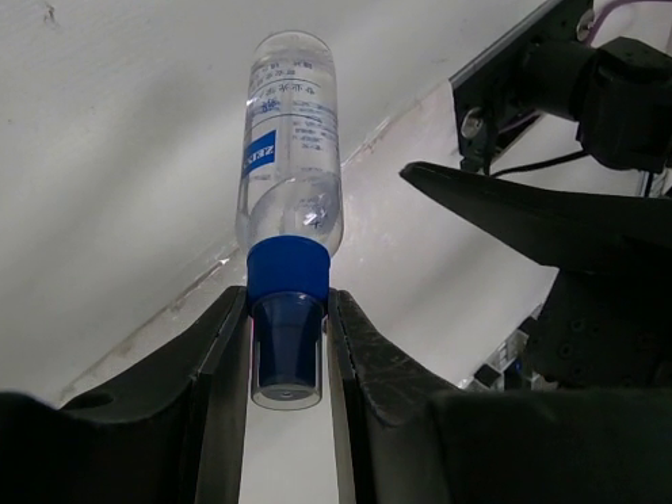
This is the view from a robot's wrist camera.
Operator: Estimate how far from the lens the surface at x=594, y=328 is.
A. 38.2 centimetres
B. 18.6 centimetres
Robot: B
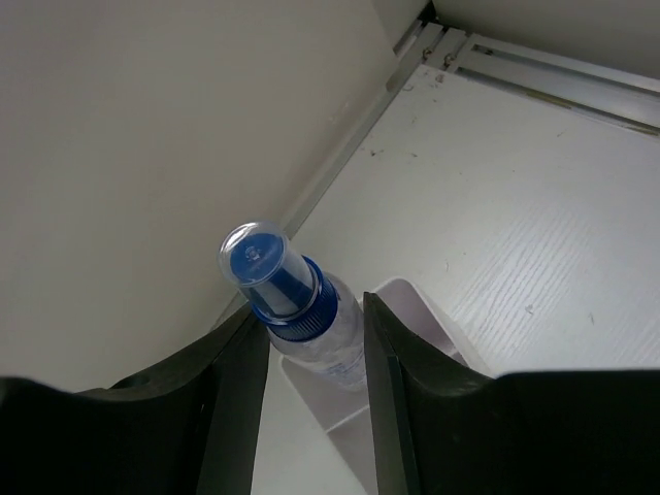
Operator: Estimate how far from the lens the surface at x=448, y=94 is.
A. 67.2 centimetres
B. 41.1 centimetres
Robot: B
